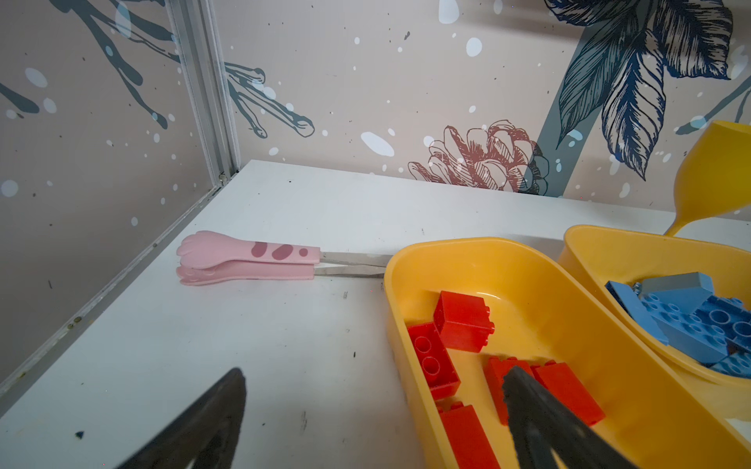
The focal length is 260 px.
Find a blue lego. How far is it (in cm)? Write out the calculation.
Location: (684, 290)
Endpoints: (674, 275), (678, 307)
Size in the image = sqrt((678 - 674)^2 + (307 - 275)^2) = 32 px
Physical size ≈ 3.3 cm
Depth = focal length * physical size / size in the image = 260 * 3.3 / 32 = 26.8 cm
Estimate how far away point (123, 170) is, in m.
0.305
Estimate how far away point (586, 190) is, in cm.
50.8
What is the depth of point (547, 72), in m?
0.412
